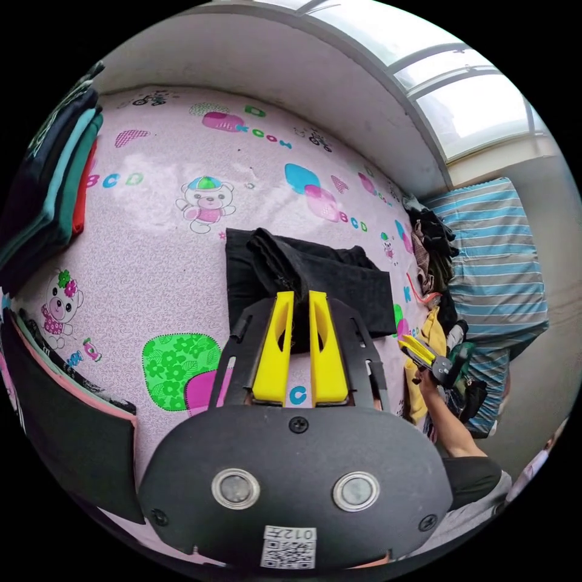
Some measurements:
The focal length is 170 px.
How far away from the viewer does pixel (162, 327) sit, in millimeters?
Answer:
243
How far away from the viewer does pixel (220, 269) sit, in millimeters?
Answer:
317
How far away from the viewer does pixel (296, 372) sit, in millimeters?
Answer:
364
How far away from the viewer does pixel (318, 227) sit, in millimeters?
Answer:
483
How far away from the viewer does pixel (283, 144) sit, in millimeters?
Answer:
475
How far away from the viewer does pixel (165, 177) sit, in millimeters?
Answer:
267
